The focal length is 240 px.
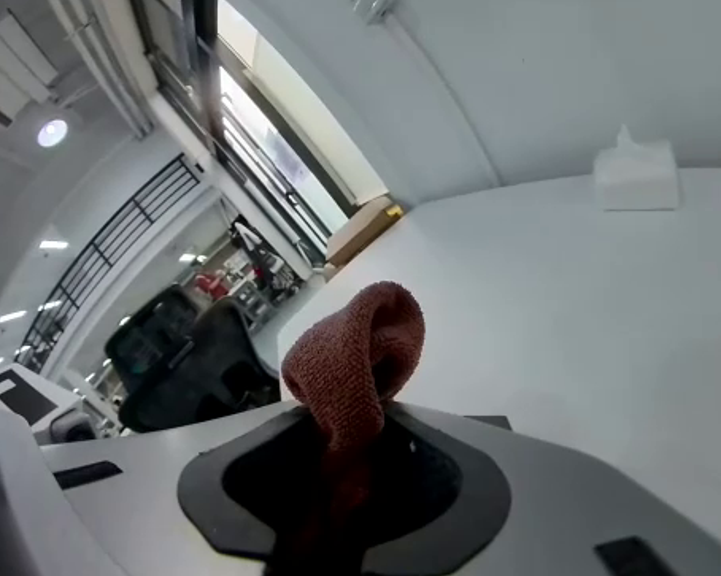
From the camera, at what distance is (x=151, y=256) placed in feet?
11.413

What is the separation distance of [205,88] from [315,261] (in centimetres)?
262.2

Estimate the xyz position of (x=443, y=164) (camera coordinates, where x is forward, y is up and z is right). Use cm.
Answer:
(57.3, 32.1, 22.0)

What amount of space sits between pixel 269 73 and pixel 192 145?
309.2cm

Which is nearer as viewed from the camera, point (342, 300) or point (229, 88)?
point (342, 300)

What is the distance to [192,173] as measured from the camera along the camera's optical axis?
12.187 ft

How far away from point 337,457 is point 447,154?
2.146ft

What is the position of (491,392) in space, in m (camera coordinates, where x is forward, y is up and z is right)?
(0.192, -0.093, 0.117)

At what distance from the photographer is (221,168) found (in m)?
3.338

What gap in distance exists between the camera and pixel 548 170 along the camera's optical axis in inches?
15.11

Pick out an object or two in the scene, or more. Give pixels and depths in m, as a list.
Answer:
- cloth (353,348): 0.082 m

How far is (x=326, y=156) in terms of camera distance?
4.921ft

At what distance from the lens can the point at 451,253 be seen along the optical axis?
410 millimetres

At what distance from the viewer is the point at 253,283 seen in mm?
3655

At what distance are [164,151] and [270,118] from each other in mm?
4168

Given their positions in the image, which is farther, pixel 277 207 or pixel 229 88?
pixel 277 207

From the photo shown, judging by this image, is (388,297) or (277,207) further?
(277,207)

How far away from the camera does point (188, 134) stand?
9.954 feet
